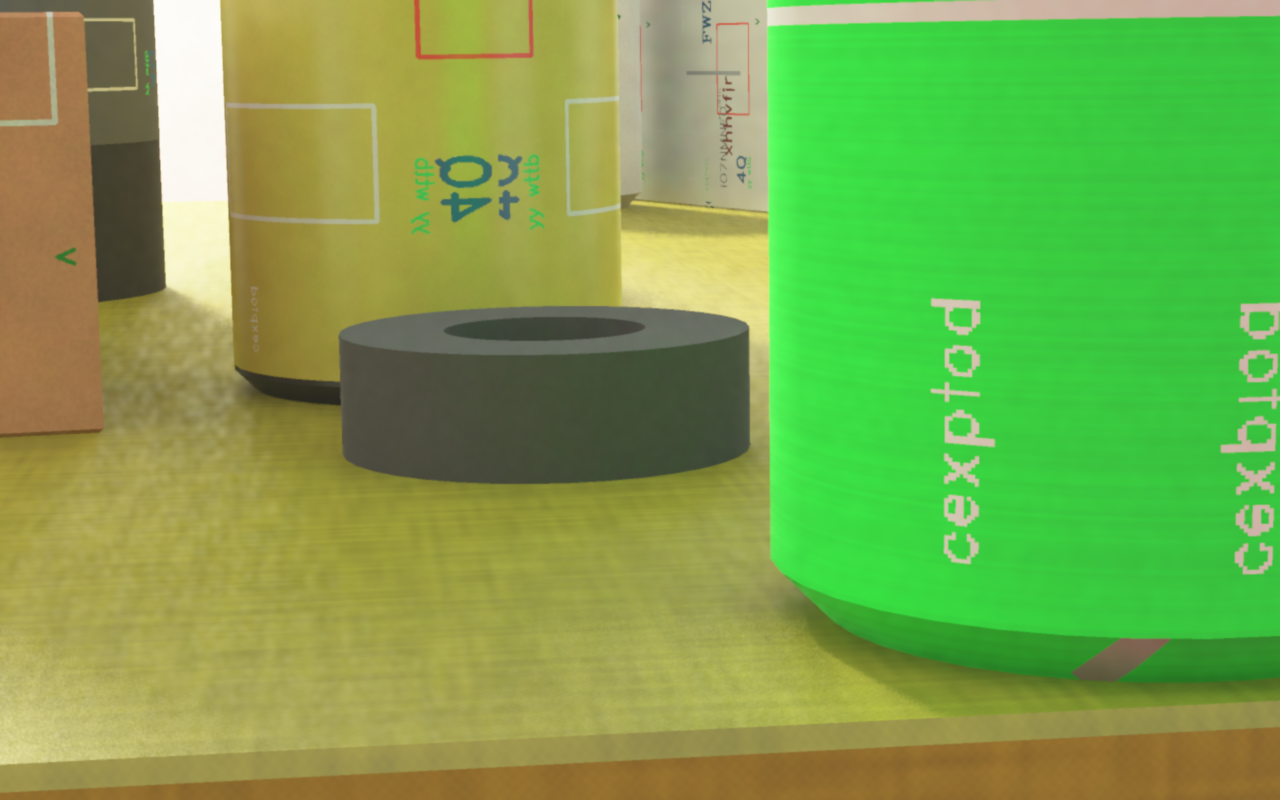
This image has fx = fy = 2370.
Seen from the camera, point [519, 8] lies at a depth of 41 cm.
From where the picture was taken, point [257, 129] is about 42 cm away.
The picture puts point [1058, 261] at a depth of 22 cm.
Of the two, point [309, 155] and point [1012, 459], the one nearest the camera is point [1012, 459].
